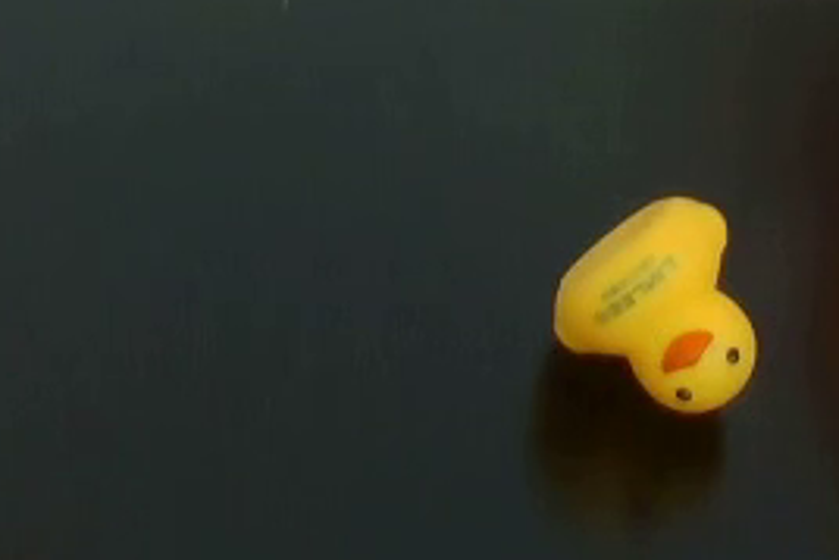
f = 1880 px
Looking at the picture, what's the actual width of the yellow toy duck, in cm? Roughly is fine. Return JSON. -> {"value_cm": 5}
